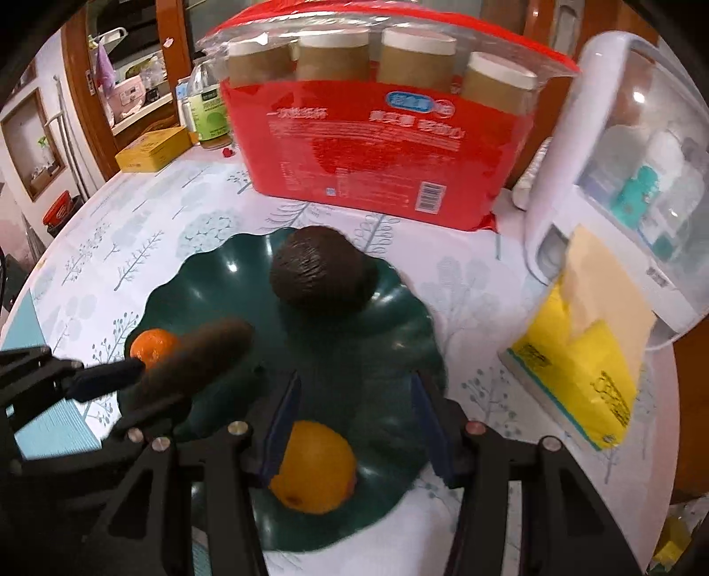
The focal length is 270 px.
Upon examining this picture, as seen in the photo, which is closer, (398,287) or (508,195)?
(398,287)

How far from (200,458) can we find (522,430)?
0.681 feet

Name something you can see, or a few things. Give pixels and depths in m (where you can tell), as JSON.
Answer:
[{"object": "tangerine", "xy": [153, 346], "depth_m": 0.146}, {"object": "dark green scalloped plate", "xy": [399, 319], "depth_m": 0.189}, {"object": "white appliance", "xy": [629, 160]}, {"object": "yellow-orange fruit", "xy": [313, 465], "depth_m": 0.109}, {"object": "dark avocado", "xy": [321, 273], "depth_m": 0.163}, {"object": "yellow tissue pack", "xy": [581, 368], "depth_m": 0.134}]

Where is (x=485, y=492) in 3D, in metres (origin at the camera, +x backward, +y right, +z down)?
(-0.050, 0.032, 0.046)

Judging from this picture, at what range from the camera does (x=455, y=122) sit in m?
0.160

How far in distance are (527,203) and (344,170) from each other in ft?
0.755

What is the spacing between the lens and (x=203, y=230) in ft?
0.862

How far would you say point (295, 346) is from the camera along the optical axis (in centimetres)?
18.9

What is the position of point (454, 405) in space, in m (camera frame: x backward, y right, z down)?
(-0.090, 0.036, 0.037)

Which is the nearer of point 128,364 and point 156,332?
point 128,364

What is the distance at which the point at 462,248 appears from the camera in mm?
256

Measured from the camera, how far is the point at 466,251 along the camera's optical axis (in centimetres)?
25.5

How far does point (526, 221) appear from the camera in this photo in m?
0.261

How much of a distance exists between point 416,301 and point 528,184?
11.83 inches

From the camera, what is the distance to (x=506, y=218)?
290 millimetres

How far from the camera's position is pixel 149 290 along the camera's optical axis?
219mm

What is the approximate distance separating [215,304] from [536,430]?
0.280 metres
